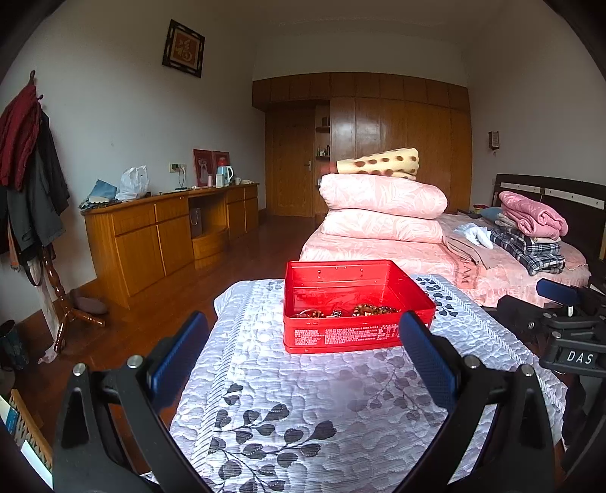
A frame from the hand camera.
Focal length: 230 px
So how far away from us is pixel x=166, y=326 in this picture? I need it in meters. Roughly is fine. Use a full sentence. The distance from the camera to pixel x=166, y=326 is 1.1m.
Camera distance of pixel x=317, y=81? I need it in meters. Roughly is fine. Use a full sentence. Along the camera's viewing axis, pixel x=317, y=81 is 3.1m out.
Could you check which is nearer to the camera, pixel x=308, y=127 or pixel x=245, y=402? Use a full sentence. The nearer to the camera, of pixel x=308, y=127 and pixel x=245, y=402, is pixel x=245, y=402.
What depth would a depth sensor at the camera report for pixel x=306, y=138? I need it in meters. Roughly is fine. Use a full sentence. Seen from the camera, pixel x=306, y=138 lies at a depth of 3.9m.
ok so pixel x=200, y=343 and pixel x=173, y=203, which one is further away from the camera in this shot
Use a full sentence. As for pixel x=200, y=343 and pixel x=173, y=203, the farther away is pixel x=173, y=203.
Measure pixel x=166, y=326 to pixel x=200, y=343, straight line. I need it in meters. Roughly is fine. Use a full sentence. The distance from pixel x=166, y=326 to pixel x=200, y=343 is 1.3m.
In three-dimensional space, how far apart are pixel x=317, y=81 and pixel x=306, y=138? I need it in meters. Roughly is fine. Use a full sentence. From pixel x=317, y=81 to pixel x=306, y=138 it is 1.1m.
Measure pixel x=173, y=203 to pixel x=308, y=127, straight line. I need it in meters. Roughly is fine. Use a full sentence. Pixel x=173, y=203 and pixel x=308, y=127 are 3.0m apart.
